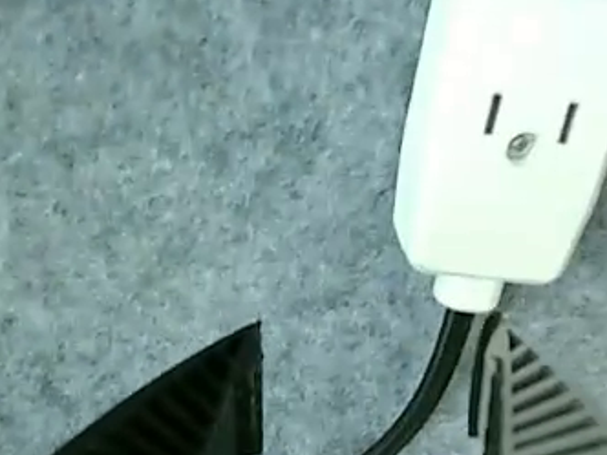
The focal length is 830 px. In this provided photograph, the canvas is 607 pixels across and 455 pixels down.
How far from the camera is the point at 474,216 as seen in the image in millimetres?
143

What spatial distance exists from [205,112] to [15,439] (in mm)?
83

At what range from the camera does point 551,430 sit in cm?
10.3

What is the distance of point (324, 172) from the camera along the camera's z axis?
14.8 cm

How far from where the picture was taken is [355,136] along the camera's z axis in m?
0.145

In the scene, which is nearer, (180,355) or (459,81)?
(459,81)

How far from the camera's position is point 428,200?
0.141 m

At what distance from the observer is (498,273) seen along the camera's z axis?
148 millimetres

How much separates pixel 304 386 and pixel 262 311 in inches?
0.81

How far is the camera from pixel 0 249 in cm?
15.0

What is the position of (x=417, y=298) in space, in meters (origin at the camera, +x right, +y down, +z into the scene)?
(0.023, 0.014, 0.165)

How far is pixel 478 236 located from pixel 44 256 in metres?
0.078

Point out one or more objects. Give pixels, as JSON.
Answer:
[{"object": "white socket", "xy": [521, 147]}]

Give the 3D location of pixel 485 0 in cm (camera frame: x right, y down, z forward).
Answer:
(2.8, -3.5, 12.6)

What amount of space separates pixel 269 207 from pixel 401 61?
0.035 m

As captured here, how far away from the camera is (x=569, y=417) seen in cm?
10.6
